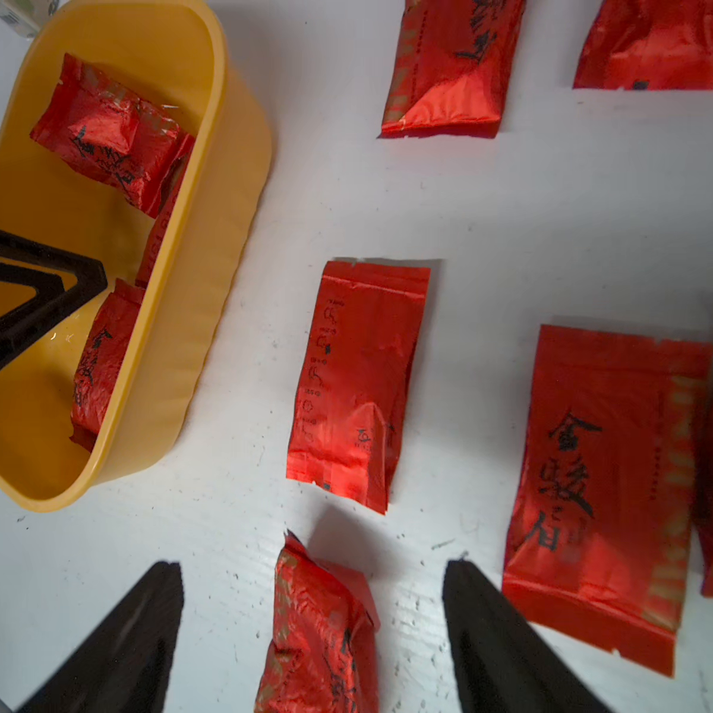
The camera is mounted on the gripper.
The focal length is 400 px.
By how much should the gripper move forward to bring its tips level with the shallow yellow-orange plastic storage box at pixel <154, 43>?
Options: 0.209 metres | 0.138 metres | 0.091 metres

0.209 metres

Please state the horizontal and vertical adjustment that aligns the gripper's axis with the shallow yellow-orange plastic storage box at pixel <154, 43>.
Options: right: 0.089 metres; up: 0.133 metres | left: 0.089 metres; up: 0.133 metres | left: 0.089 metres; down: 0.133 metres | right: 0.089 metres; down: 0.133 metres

left: 0.089 metres; up: 0.133 metres

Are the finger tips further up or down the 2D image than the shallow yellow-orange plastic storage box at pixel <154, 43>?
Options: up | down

down

